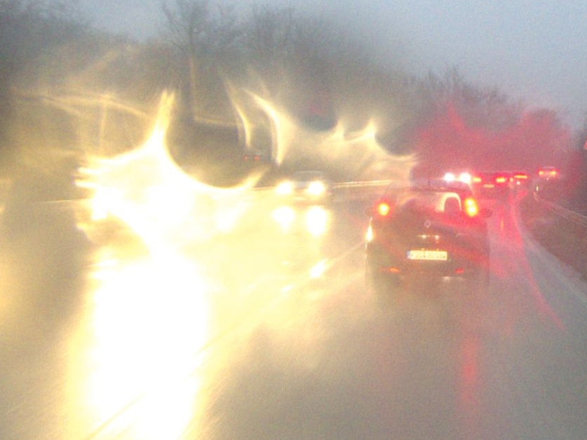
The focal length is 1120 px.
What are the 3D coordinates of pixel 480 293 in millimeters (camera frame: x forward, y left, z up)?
(13489, -2261, -853)

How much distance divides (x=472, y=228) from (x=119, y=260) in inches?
562

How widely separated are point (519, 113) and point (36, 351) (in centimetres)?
1224

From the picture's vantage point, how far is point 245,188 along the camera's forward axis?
173 ft

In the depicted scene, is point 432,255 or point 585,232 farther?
point 585,232

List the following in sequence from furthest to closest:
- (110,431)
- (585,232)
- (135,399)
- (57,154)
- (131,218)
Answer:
(57,154), (131,218), (585,232), (135,399), (110,431)

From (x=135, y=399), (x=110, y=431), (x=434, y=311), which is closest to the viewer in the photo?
(x=110, y=431)

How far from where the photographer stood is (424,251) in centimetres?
1369

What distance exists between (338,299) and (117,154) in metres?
24.4

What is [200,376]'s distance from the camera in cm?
859

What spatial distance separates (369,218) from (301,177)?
36754 millimetres

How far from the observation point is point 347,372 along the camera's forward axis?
26.3 ft

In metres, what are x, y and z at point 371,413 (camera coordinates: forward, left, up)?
(7.29, -0.50, -1.19)

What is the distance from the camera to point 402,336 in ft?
44.7

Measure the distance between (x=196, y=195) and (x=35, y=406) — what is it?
19019 mm

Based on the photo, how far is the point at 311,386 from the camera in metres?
8.01

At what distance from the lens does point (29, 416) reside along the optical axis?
7062 millimetres

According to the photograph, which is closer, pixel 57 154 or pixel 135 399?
pixel 135 399

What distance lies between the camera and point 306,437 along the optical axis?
6543mm

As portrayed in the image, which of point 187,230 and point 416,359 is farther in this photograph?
point 187,230

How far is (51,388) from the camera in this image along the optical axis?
26.6ft

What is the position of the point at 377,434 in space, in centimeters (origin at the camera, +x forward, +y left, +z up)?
(674, -50, -122)

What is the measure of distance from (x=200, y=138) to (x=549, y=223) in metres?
37.3
